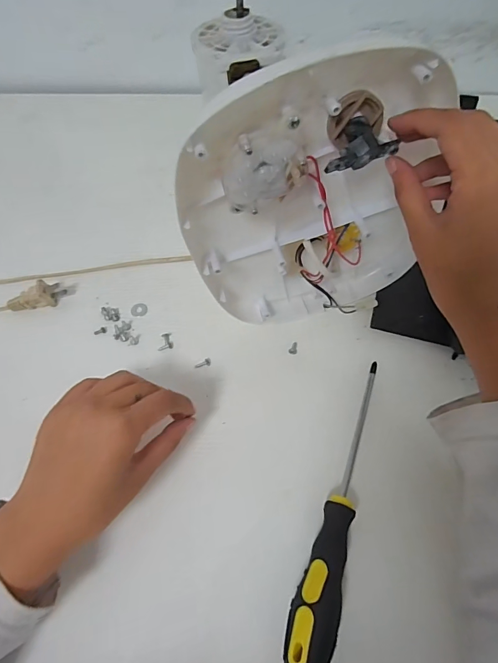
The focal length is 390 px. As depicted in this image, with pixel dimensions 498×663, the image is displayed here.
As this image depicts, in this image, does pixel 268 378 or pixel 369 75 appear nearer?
pixel 369 75

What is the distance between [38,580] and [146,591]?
0.09m

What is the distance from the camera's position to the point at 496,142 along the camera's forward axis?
19.6cm

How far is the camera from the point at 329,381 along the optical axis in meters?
0.35

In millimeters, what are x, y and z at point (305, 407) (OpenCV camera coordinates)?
(48, 64, 339)

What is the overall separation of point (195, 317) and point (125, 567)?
8.35 inches

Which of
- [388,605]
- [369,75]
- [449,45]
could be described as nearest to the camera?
[369,75]

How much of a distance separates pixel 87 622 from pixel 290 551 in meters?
0.14

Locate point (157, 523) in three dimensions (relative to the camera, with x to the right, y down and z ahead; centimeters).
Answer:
(-6.9, 14.5, 30.9)

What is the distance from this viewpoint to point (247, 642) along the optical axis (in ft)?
0.92

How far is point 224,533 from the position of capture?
30.8cm

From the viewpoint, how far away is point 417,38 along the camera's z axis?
52.7 cm

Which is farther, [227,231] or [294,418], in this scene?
[294,418]

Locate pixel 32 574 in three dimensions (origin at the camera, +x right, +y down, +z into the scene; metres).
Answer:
(-0.122, 0.137, 0.232)

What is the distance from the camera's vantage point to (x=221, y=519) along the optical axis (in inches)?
12.23

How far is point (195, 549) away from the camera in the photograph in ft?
1.00

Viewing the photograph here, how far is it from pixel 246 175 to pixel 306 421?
0.666 ft

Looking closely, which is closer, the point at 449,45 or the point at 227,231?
the point at 227,231

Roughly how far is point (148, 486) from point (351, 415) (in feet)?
0.56

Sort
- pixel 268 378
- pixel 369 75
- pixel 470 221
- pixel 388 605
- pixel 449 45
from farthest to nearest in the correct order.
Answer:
pixel 449 45 > pixel 268 378 > pixel 388 605 > pixel 369 75 > pixel 470 221

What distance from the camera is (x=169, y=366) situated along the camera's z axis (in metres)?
0.36

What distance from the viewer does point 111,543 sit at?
0.980 ft
